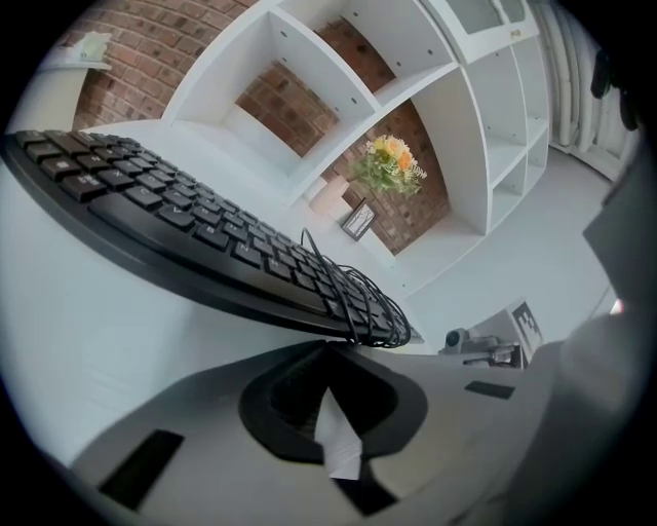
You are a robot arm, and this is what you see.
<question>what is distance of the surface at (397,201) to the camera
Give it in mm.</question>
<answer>684 millimeters.</answer>
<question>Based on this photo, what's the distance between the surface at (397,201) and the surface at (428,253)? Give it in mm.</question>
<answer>301 millimeters.</answer>
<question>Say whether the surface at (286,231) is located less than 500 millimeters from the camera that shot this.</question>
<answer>Yes.</answer>
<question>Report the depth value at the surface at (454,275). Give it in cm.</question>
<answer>58.9 centimeters.</answer>
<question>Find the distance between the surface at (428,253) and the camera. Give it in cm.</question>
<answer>70.1 centimeters.</answer>
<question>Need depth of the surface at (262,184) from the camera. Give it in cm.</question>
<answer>25.4 centimeters.</answer>
